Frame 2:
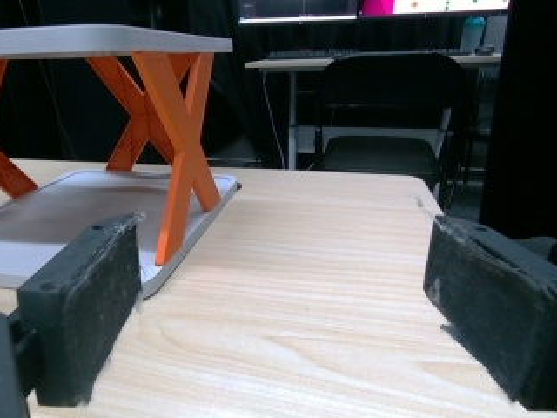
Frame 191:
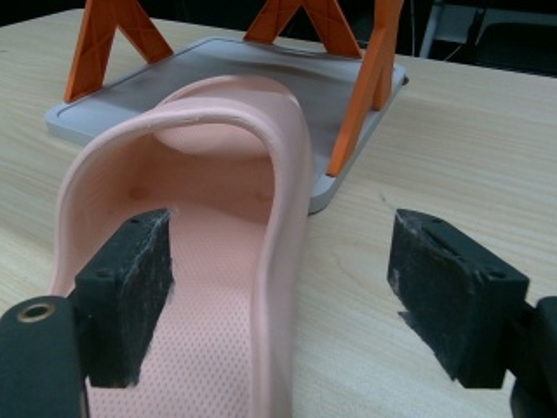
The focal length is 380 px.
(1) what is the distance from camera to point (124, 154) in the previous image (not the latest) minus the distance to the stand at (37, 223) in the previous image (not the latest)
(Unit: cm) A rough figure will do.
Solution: 14 cm.
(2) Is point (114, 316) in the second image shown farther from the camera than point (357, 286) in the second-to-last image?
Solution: No.
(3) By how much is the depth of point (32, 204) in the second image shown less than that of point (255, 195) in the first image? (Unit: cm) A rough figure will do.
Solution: 23 cm.
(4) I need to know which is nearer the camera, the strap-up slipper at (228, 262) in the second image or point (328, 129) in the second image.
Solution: The strap-up slipper at (228, 262) in the second image.
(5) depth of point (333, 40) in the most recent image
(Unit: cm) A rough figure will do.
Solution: 42 cm.
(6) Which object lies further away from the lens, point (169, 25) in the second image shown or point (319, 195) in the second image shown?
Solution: Point (169, 25) in the second image shown.
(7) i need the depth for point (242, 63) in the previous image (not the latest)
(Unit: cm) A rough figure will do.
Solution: 217 cm.
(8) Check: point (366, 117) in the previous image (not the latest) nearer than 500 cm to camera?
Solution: Yes.
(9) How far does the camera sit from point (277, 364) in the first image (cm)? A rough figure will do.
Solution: 21 cm.
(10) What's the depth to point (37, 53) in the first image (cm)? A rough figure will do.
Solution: 20 cm.
